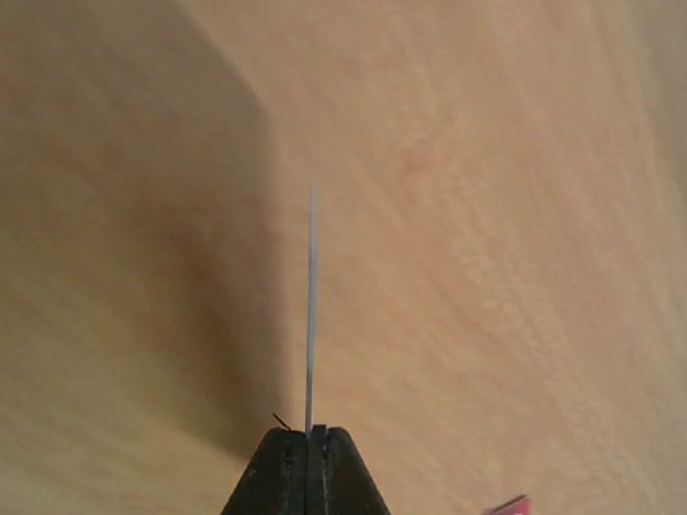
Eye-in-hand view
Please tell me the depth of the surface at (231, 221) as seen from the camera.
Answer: 141 millimeters
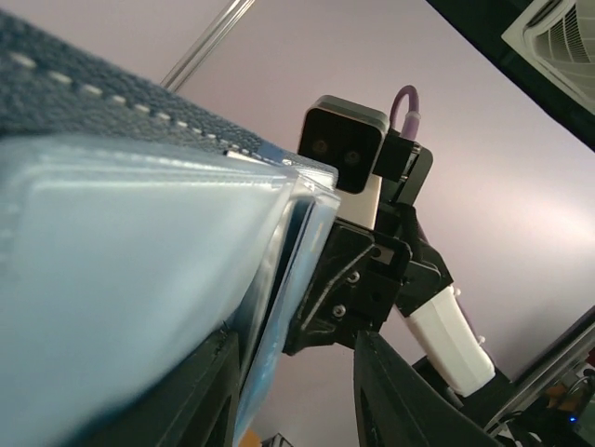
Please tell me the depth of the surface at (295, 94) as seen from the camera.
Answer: 791 millimeters
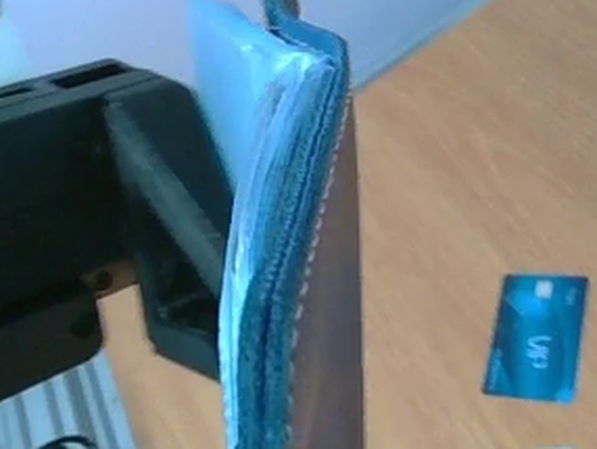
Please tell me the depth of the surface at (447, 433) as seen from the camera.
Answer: 497 millimeters
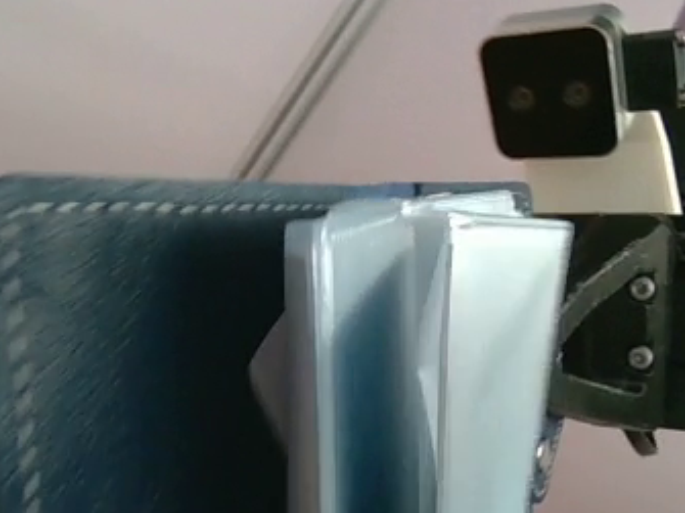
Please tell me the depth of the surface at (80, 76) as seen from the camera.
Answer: 705 millimeters
